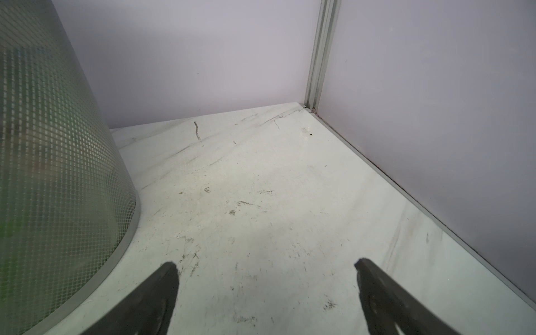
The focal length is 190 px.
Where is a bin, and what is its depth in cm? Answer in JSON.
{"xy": [58, 145], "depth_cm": 14.0}
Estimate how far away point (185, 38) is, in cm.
36.9
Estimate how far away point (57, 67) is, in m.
0.14
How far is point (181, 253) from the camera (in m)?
0.21
